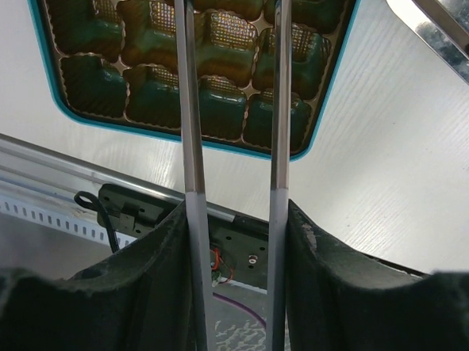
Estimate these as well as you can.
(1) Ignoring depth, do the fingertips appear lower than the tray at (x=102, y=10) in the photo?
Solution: Yes.
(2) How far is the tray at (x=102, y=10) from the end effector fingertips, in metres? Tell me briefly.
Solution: It's 0.161 meters.
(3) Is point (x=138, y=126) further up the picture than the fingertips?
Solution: Yes.
